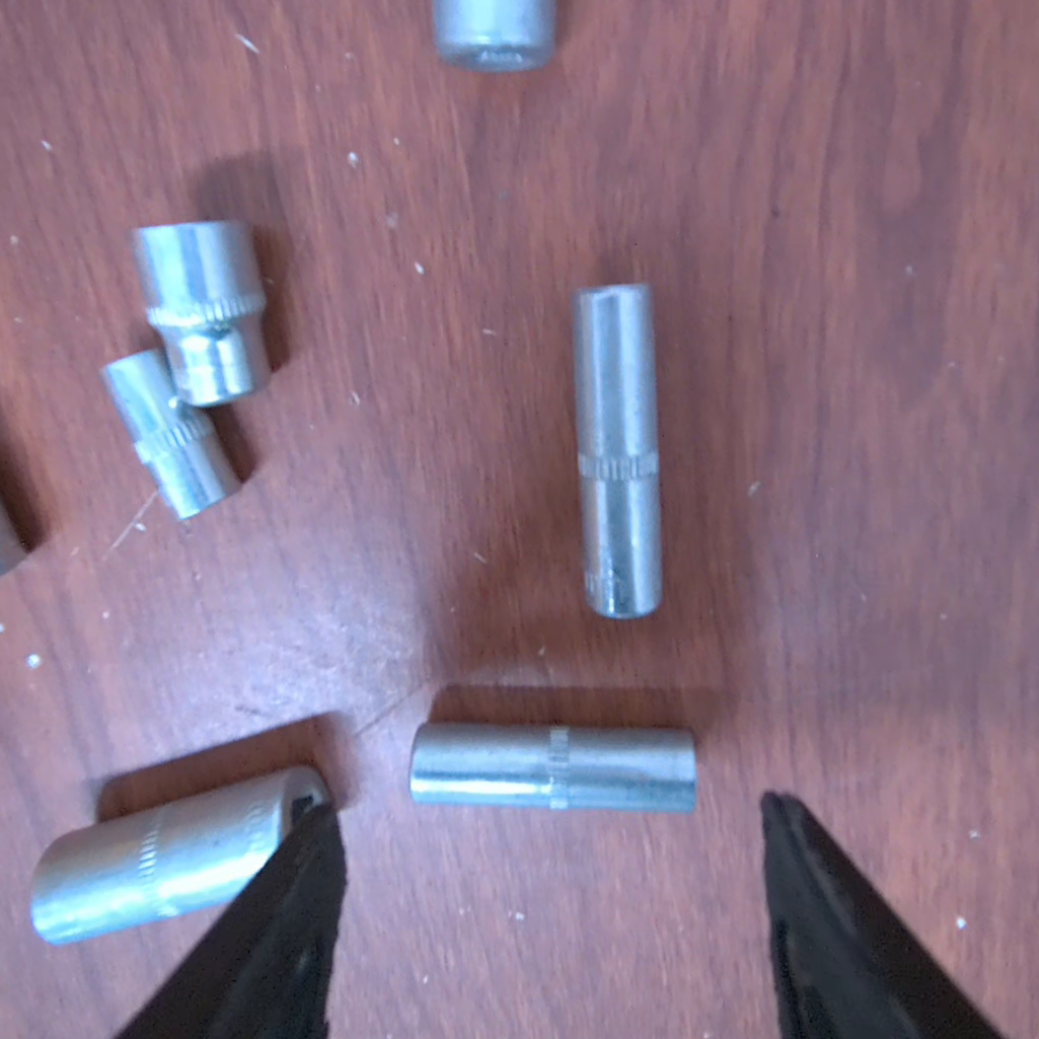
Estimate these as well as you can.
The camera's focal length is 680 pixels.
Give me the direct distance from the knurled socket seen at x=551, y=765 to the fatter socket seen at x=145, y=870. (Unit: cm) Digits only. 6.8
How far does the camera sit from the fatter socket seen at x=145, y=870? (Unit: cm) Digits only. 11.1
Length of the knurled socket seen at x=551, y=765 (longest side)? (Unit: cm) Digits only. 4.6
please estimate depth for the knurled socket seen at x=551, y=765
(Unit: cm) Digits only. 10.8
